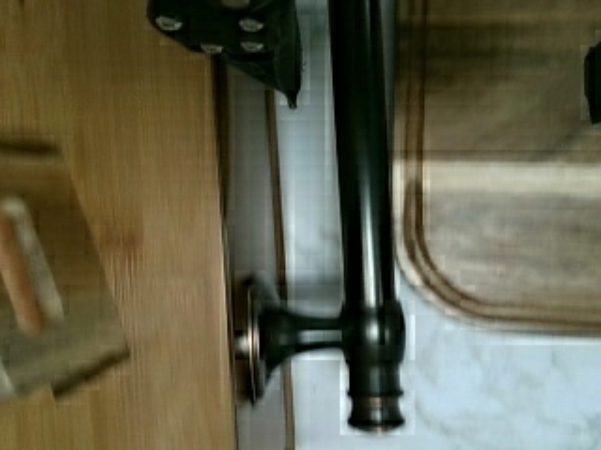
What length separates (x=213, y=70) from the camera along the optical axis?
0.640 ft

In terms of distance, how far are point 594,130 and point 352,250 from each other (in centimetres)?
14.5

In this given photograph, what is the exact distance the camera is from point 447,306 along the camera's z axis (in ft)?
0.98

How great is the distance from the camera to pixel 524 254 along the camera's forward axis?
291 mm

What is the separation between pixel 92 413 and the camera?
0.21 meters

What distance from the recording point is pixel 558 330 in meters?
0.29

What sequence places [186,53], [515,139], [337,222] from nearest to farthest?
[186,53], [515,139], [337,222]

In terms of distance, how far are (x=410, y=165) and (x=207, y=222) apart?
0.14 metres

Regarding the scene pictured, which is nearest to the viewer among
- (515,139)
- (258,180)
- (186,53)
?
(186,53)

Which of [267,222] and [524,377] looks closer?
[267,222]

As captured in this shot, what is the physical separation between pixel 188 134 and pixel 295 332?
91 millimetres

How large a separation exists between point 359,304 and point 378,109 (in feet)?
0.26

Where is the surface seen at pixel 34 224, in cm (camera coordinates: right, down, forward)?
(-7.8, 0.0, 17.6)

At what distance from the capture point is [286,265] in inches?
12.70

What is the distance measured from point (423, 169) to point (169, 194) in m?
0.15

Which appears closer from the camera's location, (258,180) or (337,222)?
(258,180)

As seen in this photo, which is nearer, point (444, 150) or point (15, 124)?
point (15, 124)

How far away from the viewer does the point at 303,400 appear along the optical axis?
0.33 m

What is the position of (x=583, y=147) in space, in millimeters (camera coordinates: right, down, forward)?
(141, -39, 284)

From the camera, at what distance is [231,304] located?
0.20 metres

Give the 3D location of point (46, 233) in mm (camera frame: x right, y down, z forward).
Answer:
(-77, 3, 180)

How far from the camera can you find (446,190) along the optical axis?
0.966ft

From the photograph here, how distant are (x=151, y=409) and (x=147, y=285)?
4.3cm
